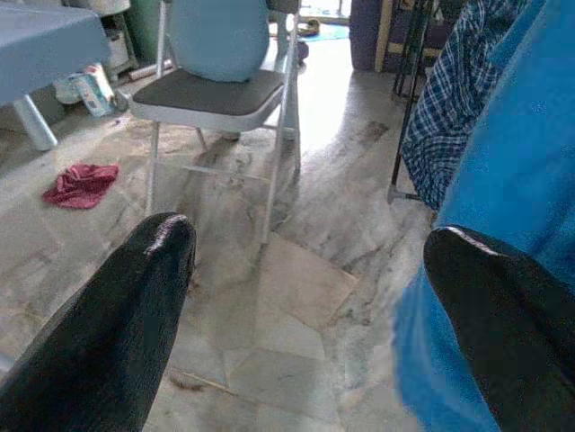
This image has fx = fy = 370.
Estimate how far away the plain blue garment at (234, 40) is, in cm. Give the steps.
True span: about 26.8 cm
Edge pixels: (172, 40), (268, 40)
Span in the image = 268 - 172 = 96 px
Depth = focal length * true span / span in the image = 370 * 26.8 / 96 = 103.3 cm
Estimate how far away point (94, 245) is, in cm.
108.9
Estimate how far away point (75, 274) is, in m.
1.008
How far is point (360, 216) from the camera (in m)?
1.197
